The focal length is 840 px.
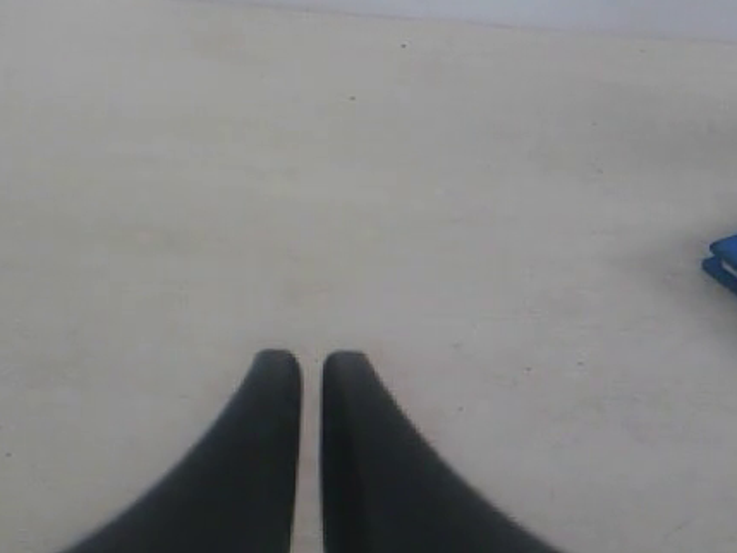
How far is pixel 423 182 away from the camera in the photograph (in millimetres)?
491

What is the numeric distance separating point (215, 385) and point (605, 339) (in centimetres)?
18.1

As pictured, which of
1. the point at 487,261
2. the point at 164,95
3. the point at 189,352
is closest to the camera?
the point at 189,352

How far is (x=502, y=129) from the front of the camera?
1.804ft

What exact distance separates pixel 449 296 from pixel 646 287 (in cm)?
10.2

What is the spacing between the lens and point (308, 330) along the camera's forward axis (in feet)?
1.270

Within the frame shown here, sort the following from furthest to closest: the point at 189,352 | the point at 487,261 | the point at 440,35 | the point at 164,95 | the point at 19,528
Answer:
1. the point at 440,35
2. the point at 164,95
3. the point at 487,261
4. the point at 189,352
5. the point at 19,528

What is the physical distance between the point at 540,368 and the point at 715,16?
42.7 centimetres

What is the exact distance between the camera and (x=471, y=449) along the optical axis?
1.129ft

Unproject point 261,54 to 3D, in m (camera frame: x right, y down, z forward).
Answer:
(-0.078, -0.163, 0.608)

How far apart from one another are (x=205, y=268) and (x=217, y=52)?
249mm

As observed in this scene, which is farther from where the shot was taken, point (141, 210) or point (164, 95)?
point (164, 95)

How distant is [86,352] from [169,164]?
15.5cm

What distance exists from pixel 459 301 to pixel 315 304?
0.070m

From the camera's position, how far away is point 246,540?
69mm

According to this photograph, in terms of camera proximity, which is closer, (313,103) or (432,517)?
(432,517)

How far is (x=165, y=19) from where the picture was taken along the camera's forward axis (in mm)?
639

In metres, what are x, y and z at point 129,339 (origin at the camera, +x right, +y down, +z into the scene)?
(-0.105, 0.028, 0.371)

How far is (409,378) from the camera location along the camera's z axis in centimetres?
37.0

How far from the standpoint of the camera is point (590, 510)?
12.92 inches

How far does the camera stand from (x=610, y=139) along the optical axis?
0.551m

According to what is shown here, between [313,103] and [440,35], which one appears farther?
[440,35]

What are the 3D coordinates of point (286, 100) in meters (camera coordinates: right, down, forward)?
(-0.055, -0.118, 0.555)
